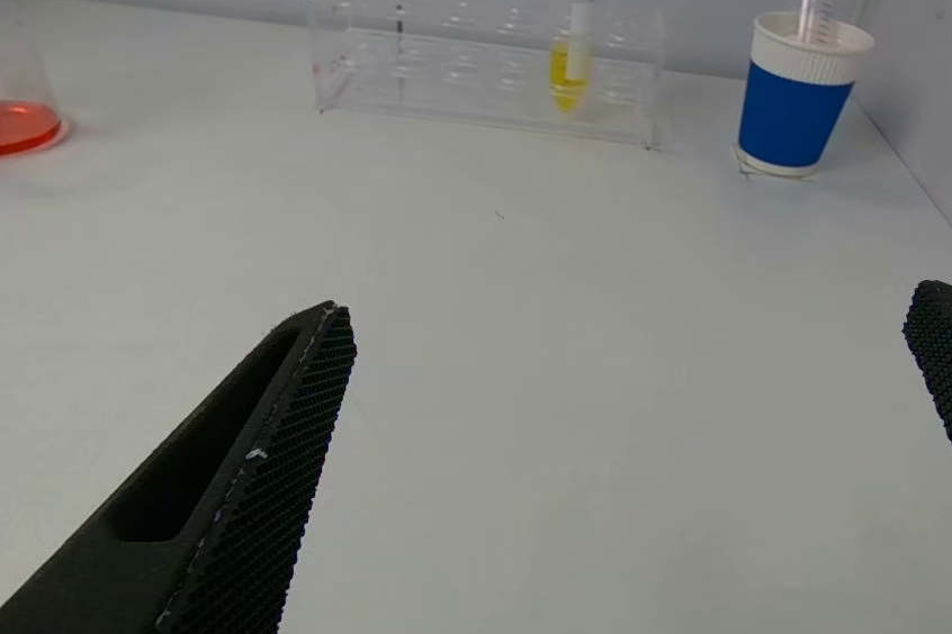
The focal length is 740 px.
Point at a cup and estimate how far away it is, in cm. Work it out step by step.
Location: (805, 73)
Opposite edges: (784, 176), (812, 43)
Size in pixels = √((812 - 784)² + (176 - 43)²) = 136 px
True size ≈ 8.9 cm
Depth = focal length · true size / size in pixels = 740 · 8.9 / 136 = 48.4 cm
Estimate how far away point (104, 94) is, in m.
0.488
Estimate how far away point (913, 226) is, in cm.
47.6
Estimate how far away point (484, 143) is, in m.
0.493
